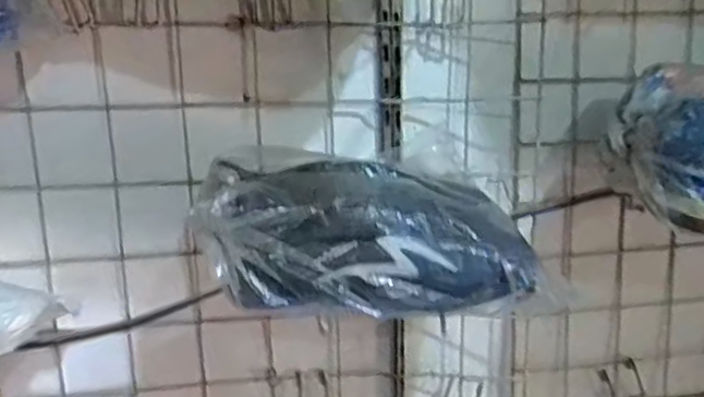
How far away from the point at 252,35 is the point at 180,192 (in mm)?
134

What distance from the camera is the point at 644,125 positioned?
1.518ft

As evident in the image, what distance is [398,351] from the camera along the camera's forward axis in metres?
0.602

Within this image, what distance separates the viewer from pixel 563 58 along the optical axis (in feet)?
1.876

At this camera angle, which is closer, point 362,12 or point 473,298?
point 473,298

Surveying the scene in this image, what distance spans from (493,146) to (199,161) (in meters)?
0.236

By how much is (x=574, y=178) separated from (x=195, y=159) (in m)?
0.319

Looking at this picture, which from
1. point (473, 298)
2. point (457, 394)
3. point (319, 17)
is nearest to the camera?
point (473, 298)

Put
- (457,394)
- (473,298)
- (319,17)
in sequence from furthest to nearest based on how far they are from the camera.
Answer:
(457,394)
(319,17)
(473,298)

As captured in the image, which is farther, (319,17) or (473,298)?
(319,17)

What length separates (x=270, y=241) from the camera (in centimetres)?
41.8

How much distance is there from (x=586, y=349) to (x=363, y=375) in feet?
0.685

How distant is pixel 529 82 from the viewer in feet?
1.817

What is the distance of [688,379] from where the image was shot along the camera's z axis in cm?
65.7

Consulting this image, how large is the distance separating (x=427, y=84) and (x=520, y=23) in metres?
0.087

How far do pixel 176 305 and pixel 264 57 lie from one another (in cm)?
21.3

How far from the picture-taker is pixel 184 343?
22.66 inches

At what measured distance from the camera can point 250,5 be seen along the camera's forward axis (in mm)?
518

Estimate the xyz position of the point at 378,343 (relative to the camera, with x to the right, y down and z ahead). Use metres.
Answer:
(0.023, 0.124, 0.596)

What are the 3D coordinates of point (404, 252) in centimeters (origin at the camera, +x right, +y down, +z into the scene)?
(3.2, 3.2, 41.5)

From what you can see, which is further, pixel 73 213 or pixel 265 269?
pixel 73 213

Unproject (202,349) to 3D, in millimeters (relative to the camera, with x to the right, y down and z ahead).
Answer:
(-125, 126, 578)

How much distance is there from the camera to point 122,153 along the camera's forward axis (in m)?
0.533
